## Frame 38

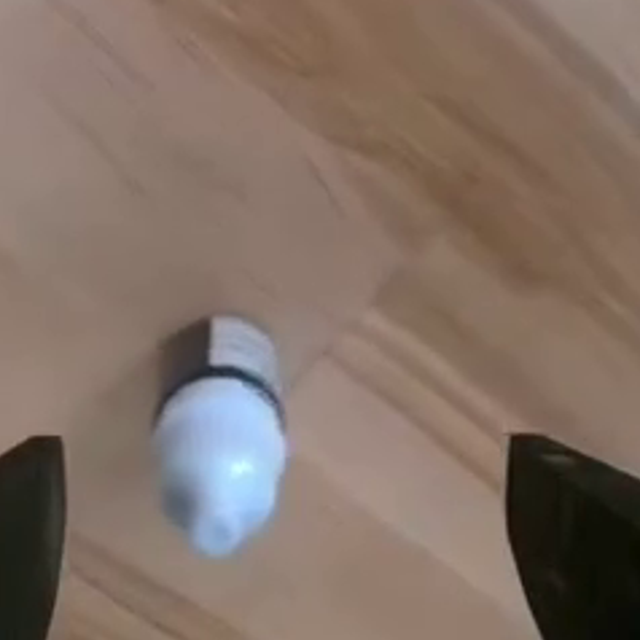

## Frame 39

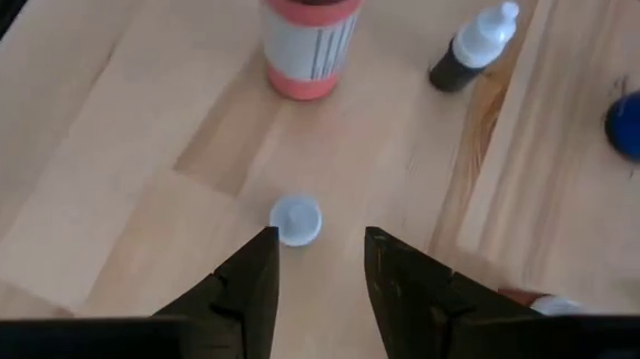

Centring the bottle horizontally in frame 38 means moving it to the right.
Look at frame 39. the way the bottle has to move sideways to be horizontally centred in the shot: left.
